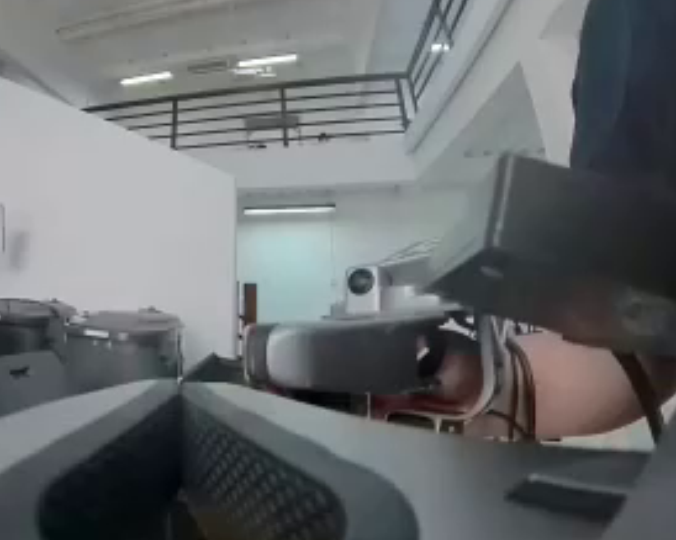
lens-to-spot at pixel (186, 55) distance: 24.4 ft
the spot at pixel (45, 358) camera range: 5.0 ft
dist the spot at pixel (277, 267) to the spot at pixel (45, 358): 17.0 ft
front-most of the spot at pixel (403, 122), the spot at pixel (220, 233): the spot at pixel (220, 233)
depth of the spot at pixel (210, 262): 10.4 ft
